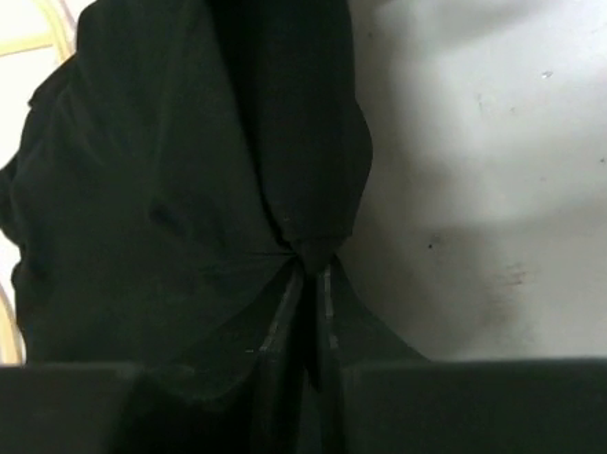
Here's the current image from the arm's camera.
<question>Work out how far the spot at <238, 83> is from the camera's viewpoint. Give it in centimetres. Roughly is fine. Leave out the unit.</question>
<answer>15</answer>
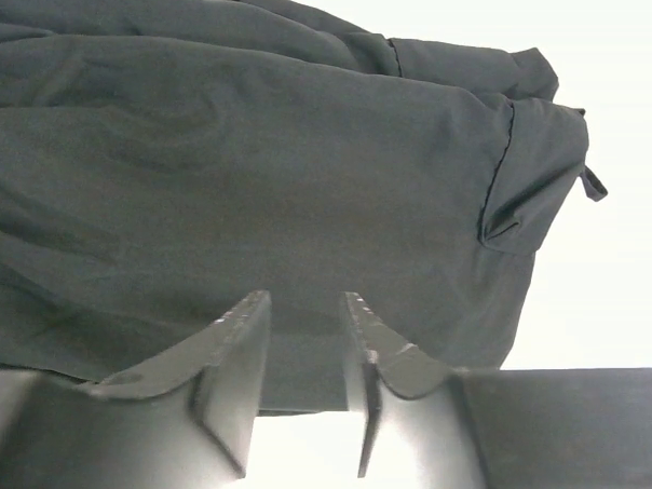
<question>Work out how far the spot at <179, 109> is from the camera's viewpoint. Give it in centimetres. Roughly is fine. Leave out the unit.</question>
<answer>21</answer>
